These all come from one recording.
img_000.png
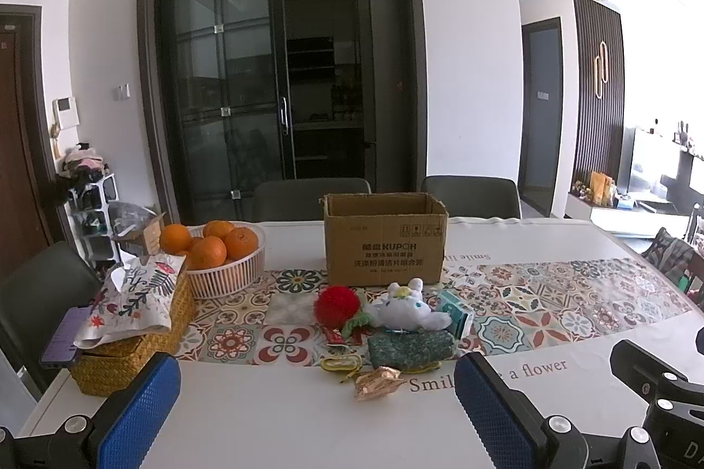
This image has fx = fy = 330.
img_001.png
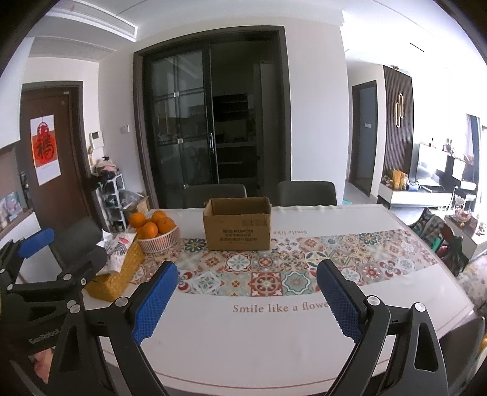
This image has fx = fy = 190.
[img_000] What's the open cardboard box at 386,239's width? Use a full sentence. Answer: In reality, the open cardboard box at 386,239 is 23 centimetres wide.
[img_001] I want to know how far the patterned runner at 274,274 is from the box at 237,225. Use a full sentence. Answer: The box at 237,225 lies at a distance from the patterned runner at 274,274 of about 20 centimetres.
